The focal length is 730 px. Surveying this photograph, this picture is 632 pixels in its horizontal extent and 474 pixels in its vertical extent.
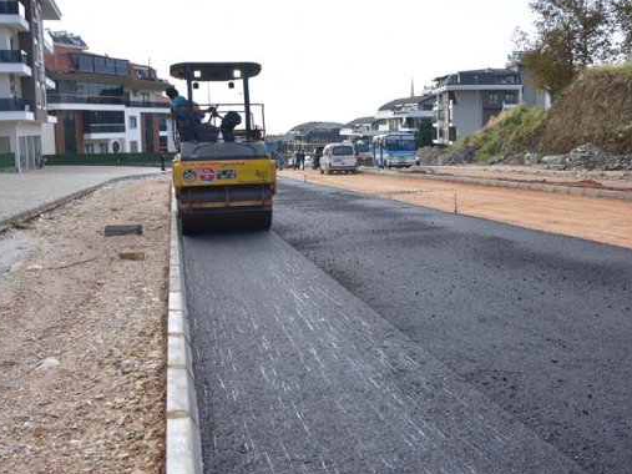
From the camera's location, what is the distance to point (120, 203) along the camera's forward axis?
21.8 metres

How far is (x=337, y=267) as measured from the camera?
31.5 ft

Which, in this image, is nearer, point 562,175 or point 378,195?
point 378,195

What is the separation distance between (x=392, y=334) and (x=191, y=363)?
1728 mm

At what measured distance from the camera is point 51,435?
4294 mm

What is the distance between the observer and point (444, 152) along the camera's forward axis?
5778 cm

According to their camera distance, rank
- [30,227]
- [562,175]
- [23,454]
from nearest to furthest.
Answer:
[23,454], [30,227], [562,175]

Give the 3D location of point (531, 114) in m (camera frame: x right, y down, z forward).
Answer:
(15.02, -8.55, 49.39)

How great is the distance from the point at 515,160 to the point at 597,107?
260 inches

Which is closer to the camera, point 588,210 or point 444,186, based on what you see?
point 588,210

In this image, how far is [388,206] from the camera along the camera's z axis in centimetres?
1809

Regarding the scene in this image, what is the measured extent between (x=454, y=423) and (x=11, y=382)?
10.2 ft

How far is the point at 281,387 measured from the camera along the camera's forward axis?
512 centimetres

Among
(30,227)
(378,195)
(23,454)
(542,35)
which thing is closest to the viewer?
(23,454)

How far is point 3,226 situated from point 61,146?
70.8 m

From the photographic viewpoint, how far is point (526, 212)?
15870 mm

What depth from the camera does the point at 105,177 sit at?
39756 millimetres

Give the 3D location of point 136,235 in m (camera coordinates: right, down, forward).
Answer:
(-3.32, -0.04, 13.74)

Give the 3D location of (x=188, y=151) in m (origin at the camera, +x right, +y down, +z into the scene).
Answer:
(-2.36, -1.60, 13.67)

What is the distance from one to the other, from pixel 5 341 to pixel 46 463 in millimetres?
2822

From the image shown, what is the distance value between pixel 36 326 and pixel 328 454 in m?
3.95

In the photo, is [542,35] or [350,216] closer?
[350,216]

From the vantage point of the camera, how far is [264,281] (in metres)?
8.97
